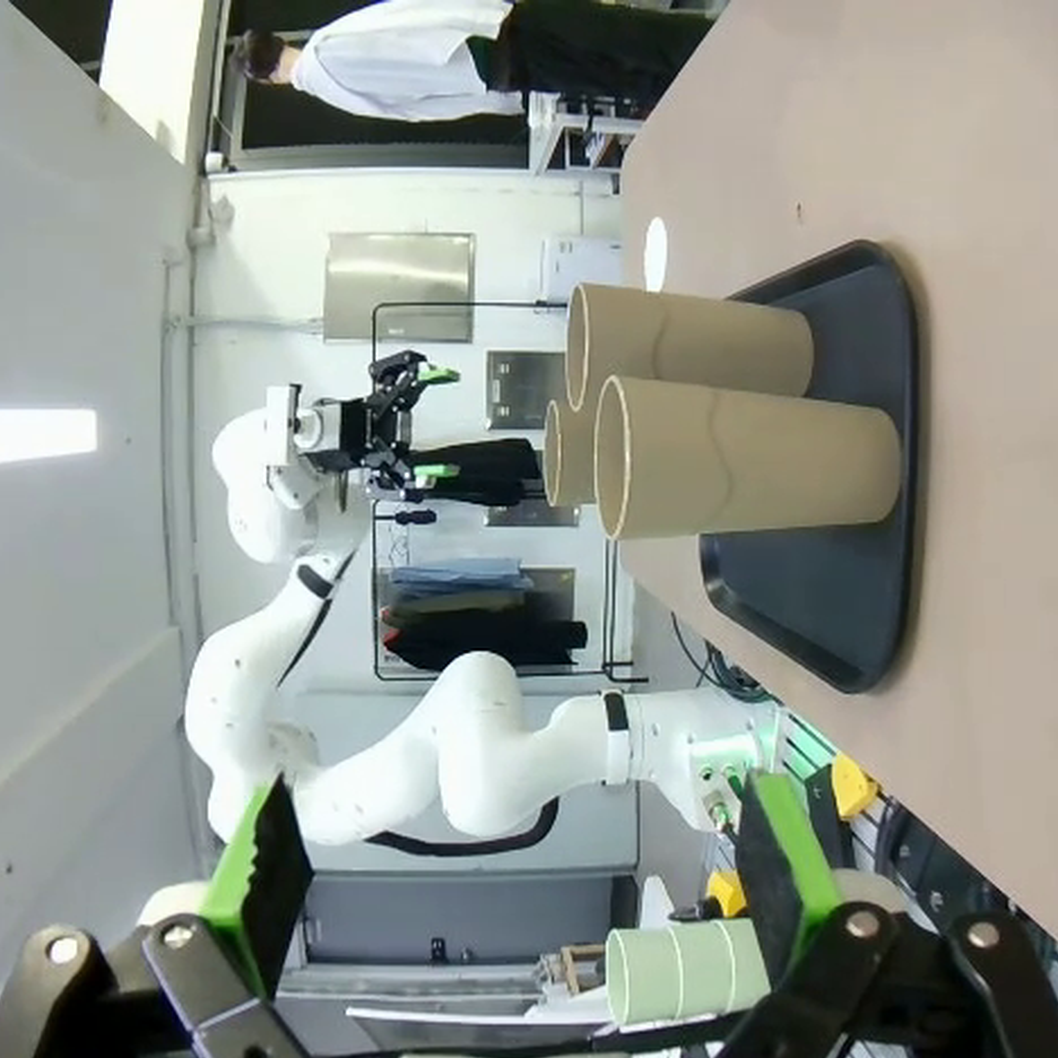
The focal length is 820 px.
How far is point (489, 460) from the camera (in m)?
3.921
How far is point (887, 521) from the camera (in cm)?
42.4
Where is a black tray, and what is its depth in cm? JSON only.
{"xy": [821, 593], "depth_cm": 50.9}
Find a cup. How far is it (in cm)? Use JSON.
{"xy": [690, 462], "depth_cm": 38.8}
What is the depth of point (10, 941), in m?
2.129
